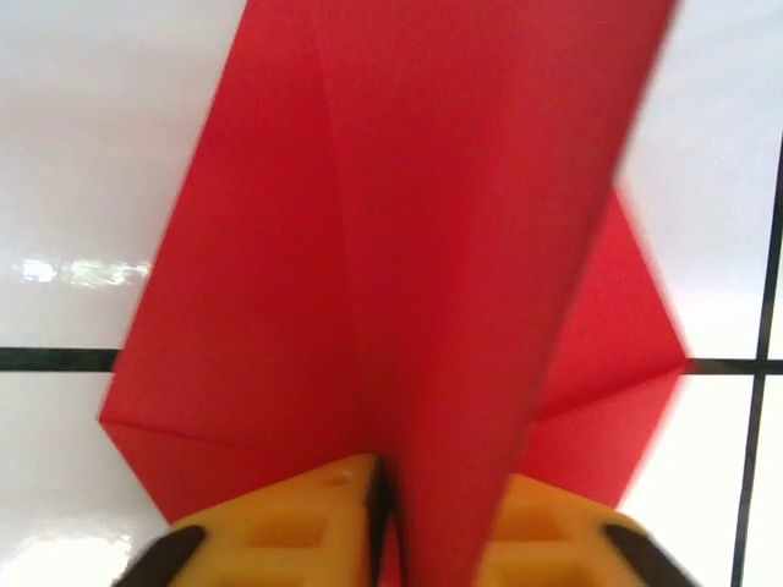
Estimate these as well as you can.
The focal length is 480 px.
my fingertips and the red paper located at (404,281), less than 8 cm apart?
Yes.

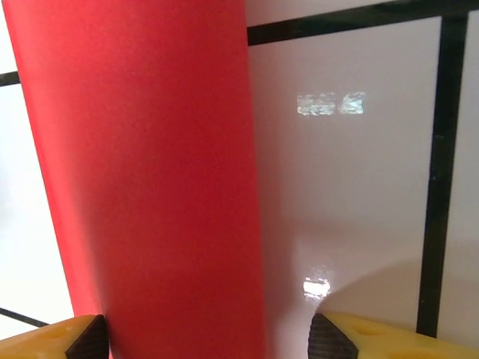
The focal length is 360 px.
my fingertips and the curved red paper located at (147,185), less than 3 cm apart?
No.

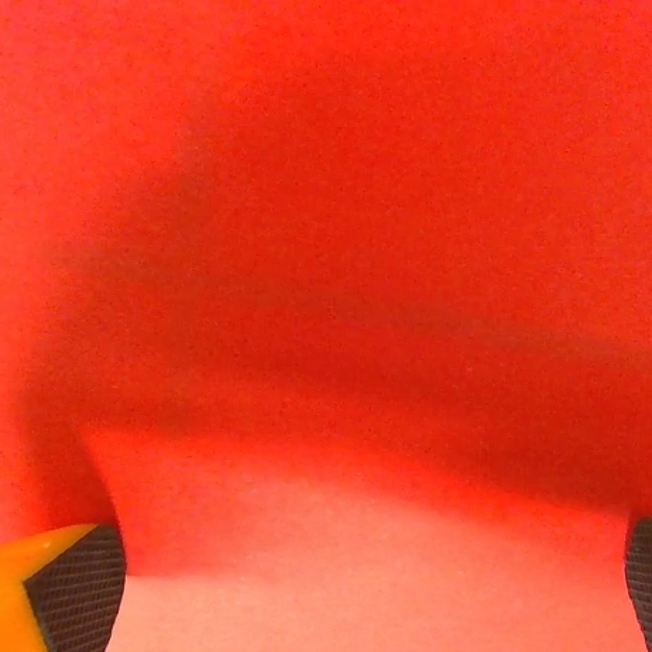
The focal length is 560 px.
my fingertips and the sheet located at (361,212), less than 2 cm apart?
No.

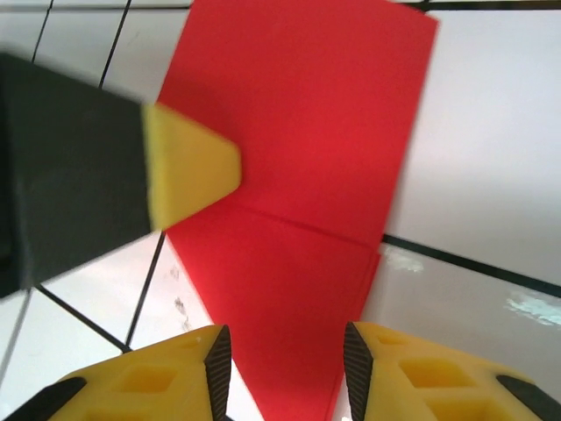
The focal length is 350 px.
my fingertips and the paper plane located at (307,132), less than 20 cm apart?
Yes.

